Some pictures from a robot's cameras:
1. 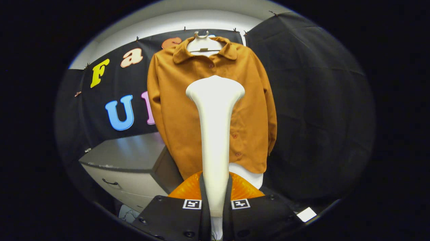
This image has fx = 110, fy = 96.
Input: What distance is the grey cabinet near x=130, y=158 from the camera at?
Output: 24.7 centimetres
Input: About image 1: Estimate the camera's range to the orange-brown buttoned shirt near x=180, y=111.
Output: 35.7 centimetres
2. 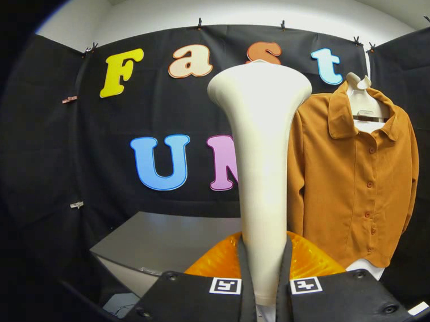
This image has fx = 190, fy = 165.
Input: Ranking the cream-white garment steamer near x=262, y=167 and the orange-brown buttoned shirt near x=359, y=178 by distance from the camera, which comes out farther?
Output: the orange-brown buttoned shirt
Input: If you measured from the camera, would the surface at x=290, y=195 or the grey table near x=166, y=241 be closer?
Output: the surface at x=290, y=195
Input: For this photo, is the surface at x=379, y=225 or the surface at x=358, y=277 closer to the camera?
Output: the surface at x=358, y=277
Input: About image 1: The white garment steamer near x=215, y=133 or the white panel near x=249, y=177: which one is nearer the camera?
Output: the white garment steamer
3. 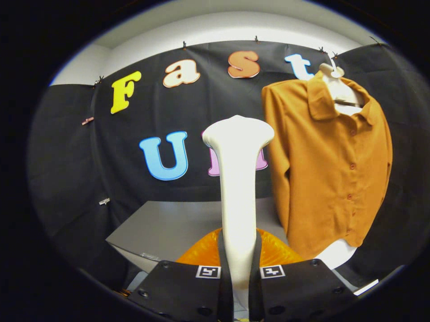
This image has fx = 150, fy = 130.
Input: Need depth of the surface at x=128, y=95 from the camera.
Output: 81.4 centimetres
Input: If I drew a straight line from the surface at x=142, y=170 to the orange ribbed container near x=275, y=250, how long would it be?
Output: 99.4 centimetres
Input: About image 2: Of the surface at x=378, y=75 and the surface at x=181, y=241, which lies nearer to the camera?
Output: the surface at x=181, y=241
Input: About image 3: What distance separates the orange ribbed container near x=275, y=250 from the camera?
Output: 8.1 centimetres
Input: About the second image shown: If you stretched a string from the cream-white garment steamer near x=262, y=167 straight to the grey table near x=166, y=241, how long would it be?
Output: 47.5 centimetres
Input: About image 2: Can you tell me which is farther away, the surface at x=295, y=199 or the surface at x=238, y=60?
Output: the surface at x=238, y=60
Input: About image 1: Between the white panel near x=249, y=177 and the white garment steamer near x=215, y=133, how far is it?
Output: 46.6 centimetres
